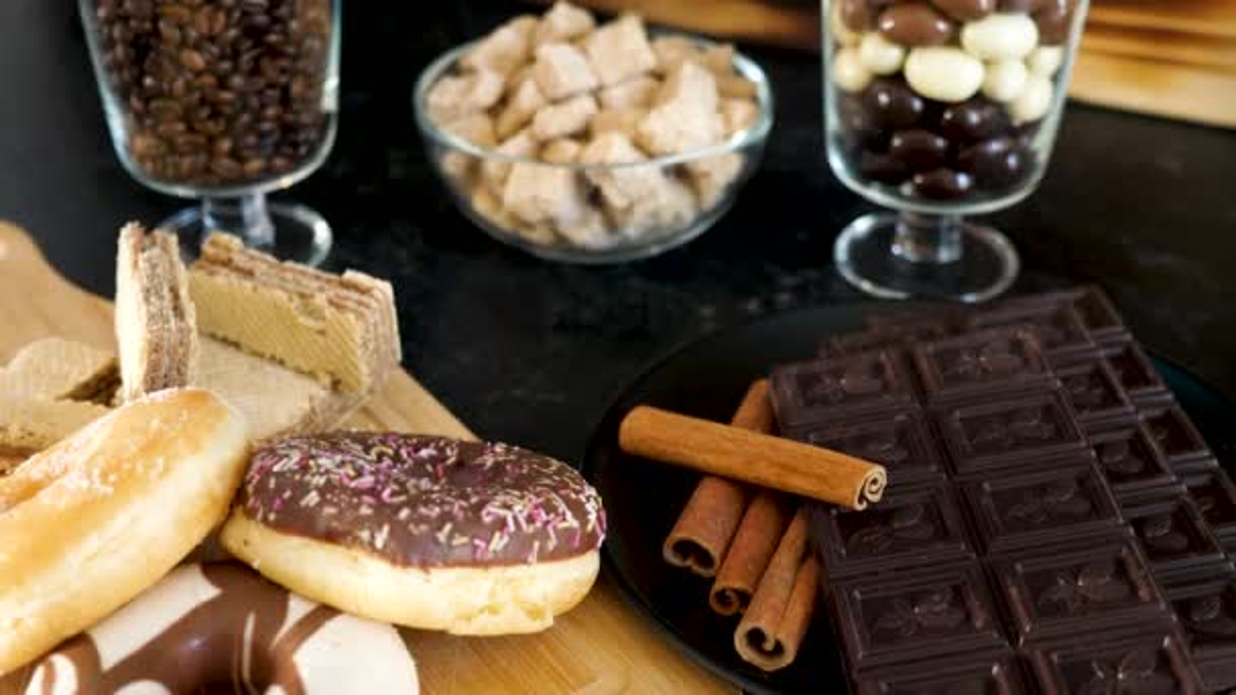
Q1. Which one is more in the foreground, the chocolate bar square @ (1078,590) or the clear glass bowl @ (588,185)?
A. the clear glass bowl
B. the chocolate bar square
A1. B.

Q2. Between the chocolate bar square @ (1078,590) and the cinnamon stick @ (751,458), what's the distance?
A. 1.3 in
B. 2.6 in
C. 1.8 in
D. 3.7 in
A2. D.

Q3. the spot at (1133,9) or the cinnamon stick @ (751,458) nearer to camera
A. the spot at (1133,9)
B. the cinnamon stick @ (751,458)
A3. B.

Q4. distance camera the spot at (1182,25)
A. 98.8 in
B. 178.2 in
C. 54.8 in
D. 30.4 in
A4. D.

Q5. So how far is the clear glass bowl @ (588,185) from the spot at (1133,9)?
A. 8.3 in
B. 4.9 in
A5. A.

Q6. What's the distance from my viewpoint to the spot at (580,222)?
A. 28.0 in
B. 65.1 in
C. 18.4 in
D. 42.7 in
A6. A.

